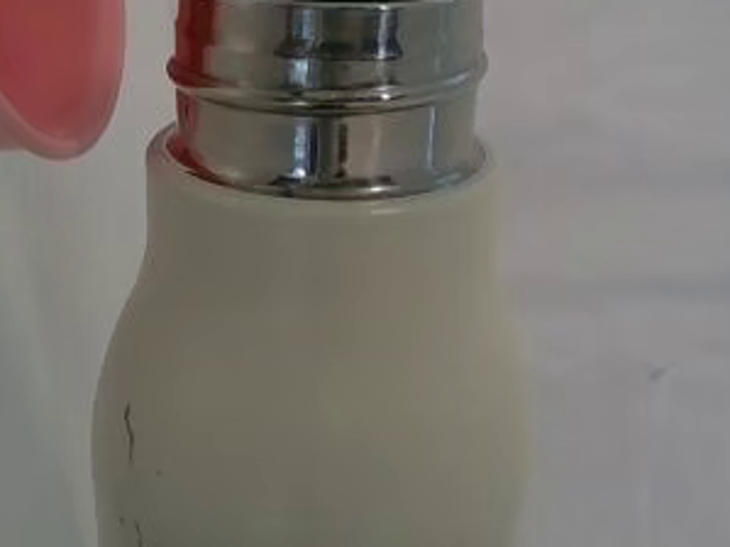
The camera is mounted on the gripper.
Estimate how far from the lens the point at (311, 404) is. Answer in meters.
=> 0.121 m.
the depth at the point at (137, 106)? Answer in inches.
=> 16.0 in.
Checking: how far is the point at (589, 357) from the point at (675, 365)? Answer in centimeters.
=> 3.5 cm.
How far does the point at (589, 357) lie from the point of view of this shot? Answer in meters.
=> 0.432 m.
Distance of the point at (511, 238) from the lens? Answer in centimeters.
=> 44.0 cm.
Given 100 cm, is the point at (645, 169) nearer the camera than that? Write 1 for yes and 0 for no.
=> 1
